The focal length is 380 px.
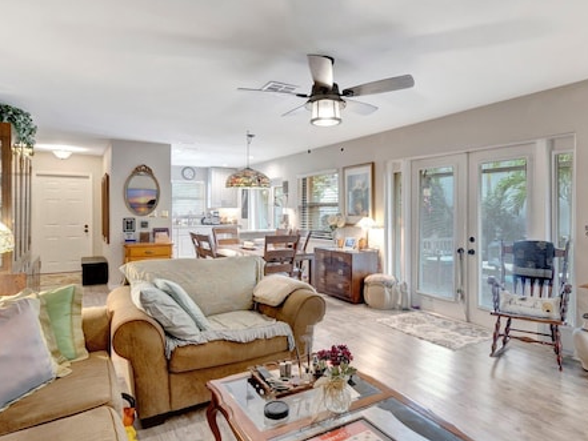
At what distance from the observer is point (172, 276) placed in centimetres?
320

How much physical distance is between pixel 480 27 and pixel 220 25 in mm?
1641

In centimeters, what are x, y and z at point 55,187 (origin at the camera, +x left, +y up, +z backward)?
(468, 66, -786)

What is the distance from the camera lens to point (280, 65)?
9.87 ft

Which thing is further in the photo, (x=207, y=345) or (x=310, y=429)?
(x=207, y=345)

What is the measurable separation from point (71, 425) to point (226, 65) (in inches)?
100

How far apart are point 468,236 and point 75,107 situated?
478cm

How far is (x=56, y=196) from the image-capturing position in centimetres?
787

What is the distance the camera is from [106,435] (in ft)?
4.99

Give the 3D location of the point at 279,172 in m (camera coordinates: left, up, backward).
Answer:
(0.30, 1.04, -8.30)

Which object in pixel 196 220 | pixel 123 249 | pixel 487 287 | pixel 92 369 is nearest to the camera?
pixel 92 369

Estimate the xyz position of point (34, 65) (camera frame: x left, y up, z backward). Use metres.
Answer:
(2.09, 1.25, -3.21)

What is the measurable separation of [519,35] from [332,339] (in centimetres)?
308

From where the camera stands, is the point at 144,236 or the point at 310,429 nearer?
the point at 310,429

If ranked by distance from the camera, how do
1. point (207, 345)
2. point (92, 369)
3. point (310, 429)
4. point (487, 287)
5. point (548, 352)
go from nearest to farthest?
1. point (310, 429)
2. point (92, 369)
3. point (207, 345)
4. point (548, 352)
5. point (487, 287)

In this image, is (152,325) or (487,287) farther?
(487,287)

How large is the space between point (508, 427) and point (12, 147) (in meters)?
4.93

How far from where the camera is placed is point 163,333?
2.46 m

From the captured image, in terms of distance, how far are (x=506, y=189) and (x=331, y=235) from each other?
315cm

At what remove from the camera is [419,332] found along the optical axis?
4.12 meters

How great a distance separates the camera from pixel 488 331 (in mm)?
4119

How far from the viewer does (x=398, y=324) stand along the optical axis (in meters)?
4.42

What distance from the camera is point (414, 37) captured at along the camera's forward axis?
249cm
